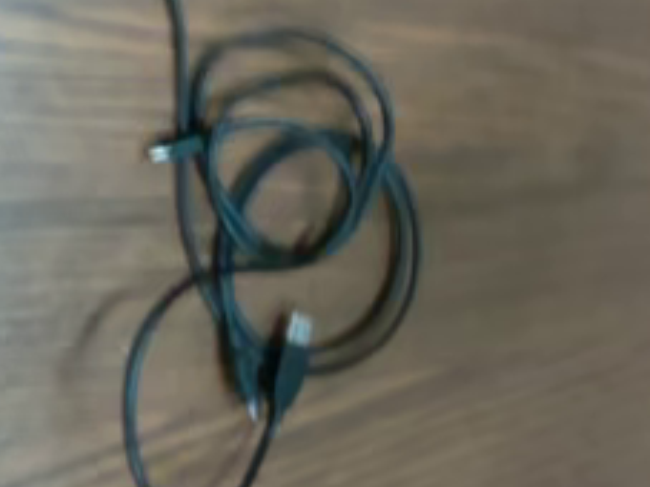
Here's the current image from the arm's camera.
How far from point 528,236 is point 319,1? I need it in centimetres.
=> 17.7 cm.
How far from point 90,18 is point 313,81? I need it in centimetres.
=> 11.1 cm.
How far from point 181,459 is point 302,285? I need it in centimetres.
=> 9.5 cm.
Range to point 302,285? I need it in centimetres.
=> 42.7 cm.
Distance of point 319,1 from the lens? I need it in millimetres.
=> 423 mm.
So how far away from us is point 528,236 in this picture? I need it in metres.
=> 0.522 m.
